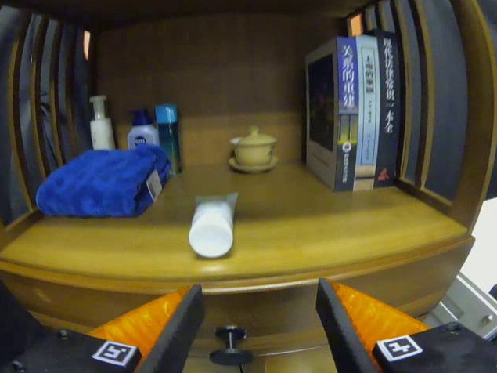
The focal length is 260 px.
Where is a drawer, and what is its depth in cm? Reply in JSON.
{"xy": [264, 321], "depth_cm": 20.0}
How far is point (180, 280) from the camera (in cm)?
19.2
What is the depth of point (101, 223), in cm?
27.7
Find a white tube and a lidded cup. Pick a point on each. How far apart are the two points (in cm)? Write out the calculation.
White tube: pixel (212, 225), depth ≈ 20.8 cm
Lidded cup: pixel (253, 149), depth ≈ 43.8 cm
Gap across the image ≈ 11.5 cm
Depth gap = 43.8 - 20.8 = 23.0 cm
Straight-line distance = √(gap across the image² + depth gap²) = √(11.5² + 23.0²) = 25.7 cm
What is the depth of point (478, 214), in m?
0.207
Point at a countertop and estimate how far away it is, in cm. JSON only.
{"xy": [300, 239], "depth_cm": 24.6}
